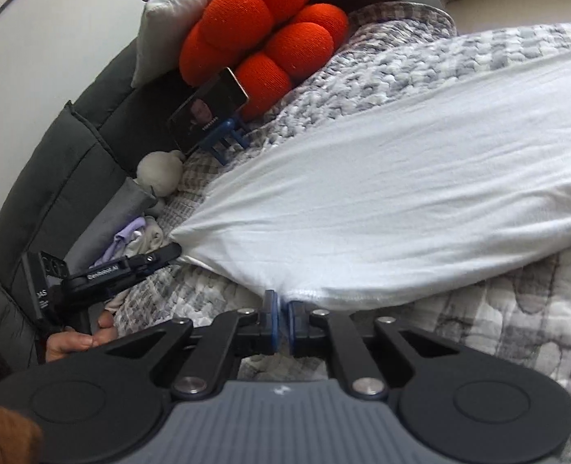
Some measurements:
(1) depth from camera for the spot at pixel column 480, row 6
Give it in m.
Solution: Approx. 0.969 meters
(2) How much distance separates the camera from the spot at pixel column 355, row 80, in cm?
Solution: Approx. 29.8 centimeters
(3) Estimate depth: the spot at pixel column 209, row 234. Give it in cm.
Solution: Approx. 29.1 centimeters
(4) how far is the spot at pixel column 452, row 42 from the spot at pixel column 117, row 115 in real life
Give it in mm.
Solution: Approx. 807 millimeters
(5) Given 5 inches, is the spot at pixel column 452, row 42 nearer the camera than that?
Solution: No
